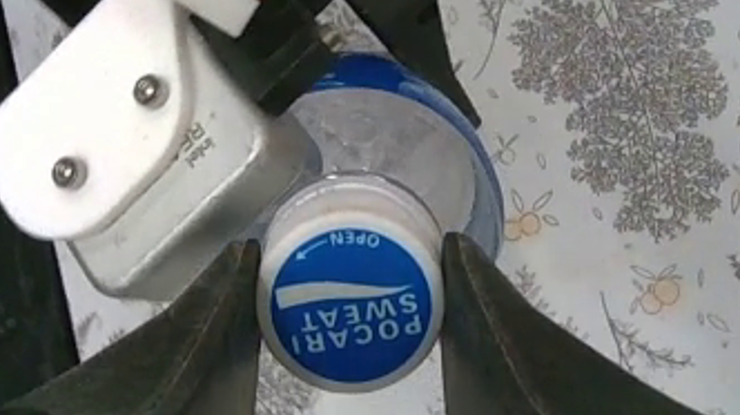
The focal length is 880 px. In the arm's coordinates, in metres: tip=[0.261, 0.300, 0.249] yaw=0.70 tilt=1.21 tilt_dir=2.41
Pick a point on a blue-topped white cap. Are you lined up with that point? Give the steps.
Blue-topped white cap: at (348, 284)
Going straight down, the gripper lands at: (353, 256)
Offset right in the picture ≈ 0.006 m
Offset up in the picture ≈ -0.007 m
Picture right, in the arm's axes = (cos(yaw), sin(yaw)) = (cos(0.70), sin(0.70)) = (0.765, 0.644)
Picture up, in the arm's axes = (-sin(yaw), cos(yaw)) = (-0.644, 0.765)
Move = offset right · picture right + offset up · picture up = 0.006 · (0.765, 0.644) + (-0.007) · (-0.644, 0.765) = (0.009, -0.001) m
Goal = tip + move = (0.261, 0.300) + (0.009, -0.001) = (0.270, 0.299) m
Length of the move = √(0.009² + (-0.001)²) = 0.009 m
Lined up (within 0.02 m)? 0.009 < 0.02, so yes
